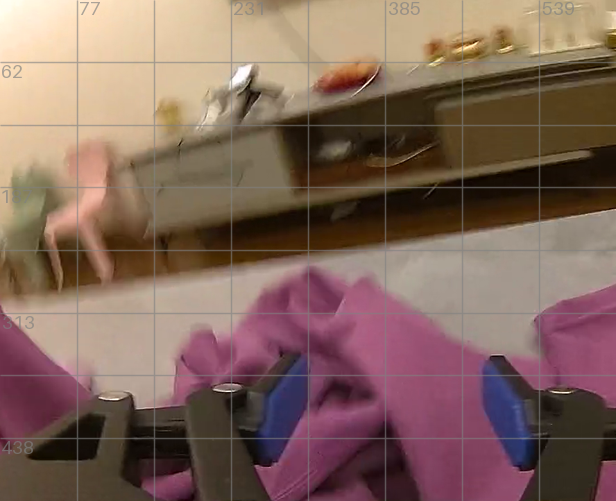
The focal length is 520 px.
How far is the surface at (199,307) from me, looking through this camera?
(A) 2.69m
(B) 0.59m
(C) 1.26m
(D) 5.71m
(B) 0.59m

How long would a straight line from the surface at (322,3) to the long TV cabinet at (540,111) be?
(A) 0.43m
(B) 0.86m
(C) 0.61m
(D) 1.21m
(B) 0.86m

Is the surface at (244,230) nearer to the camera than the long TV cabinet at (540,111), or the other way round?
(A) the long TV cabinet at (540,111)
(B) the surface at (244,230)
(A) the long TV cabinet at (540,111)

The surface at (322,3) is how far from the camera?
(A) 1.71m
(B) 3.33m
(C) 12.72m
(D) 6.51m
(A) 1.71m

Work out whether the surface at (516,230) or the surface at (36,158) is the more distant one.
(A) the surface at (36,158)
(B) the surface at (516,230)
(A) the surface at (36,158)

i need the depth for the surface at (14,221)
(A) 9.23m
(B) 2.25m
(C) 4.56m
(B) 2.25m

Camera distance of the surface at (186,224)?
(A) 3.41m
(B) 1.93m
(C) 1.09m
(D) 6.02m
(B) 1.93m

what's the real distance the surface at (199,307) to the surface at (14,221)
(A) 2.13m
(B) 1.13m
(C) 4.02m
(A) 2.13m

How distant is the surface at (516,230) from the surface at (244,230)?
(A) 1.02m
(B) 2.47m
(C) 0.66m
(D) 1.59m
(D) 1.59m

